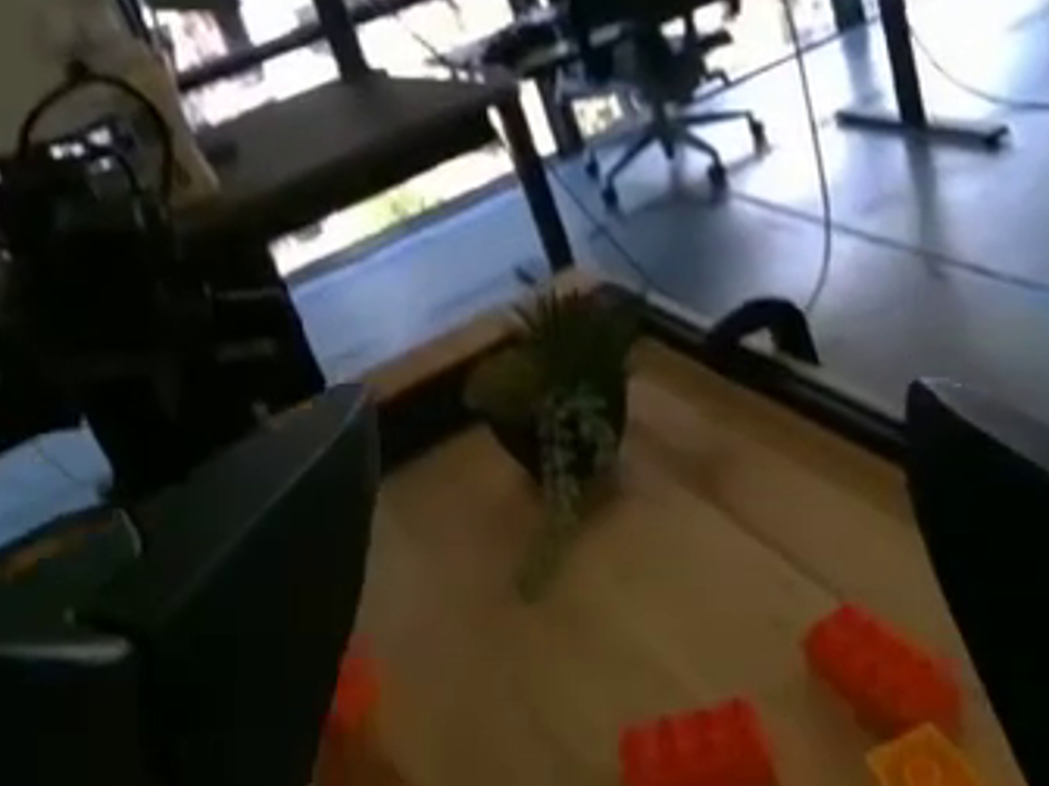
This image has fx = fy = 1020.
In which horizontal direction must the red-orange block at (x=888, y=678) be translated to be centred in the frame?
left

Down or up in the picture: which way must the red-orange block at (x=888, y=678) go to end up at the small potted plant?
up

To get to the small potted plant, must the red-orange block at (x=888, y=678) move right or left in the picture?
left

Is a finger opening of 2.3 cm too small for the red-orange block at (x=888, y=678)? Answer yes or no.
Yes.

